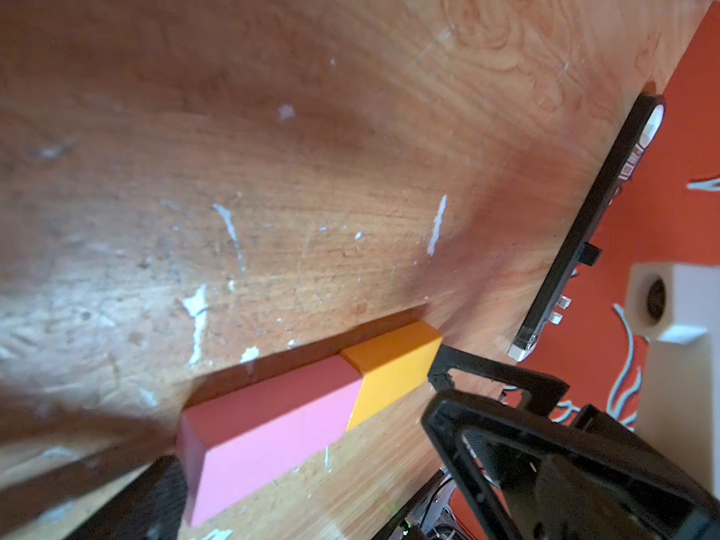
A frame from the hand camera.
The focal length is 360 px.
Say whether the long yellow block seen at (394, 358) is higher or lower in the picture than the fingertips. Higher
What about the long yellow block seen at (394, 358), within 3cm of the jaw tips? No
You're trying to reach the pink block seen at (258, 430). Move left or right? Left
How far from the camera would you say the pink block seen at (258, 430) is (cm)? 9.9cm
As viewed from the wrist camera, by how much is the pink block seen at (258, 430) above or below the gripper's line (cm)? Up: 0.7cm
